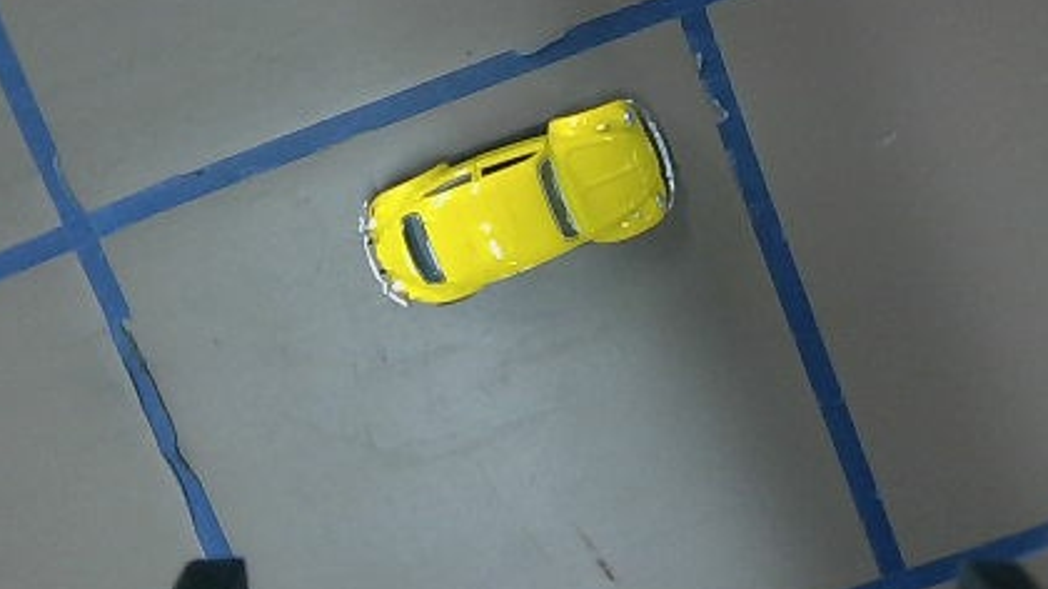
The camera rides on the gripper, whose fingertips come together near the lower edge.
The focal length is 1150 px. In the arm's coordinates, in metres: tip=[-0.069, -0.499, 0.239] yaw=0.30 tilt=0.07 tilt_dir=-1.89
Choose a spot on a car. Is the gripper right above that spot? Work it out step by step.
Car: at (472, 223)
Spot straight below the gripper: (567, 244)
Error right in the image ≈ -0.030 m
Error up in the image ≈ 0.007 m
Image right, in the arm's axes = (cos(yaw), sin(yaw)) = (cos(0.30), sin(0.30)) = (0.955, 0.296)
Image up, in the arm's axes = (-sin(yaw), cos(yaw)) = (-0.296, 0.955)
Move = error right × image right + error up × image up = -0.030 × (0.955, 0.296) + 0.007 × (-0.296, 0.955) = (-0.031, -0.002) m
Target = tip + move = (-0.069, -0.499) + (-0.031, -0.002) = (-0.100, -0.501) m
Distance to move = √((-0.031)² + (-0.002)²) = 0.031 m
Lined up (within 0.02 m)? 0.031 ≥ 0.02, so no
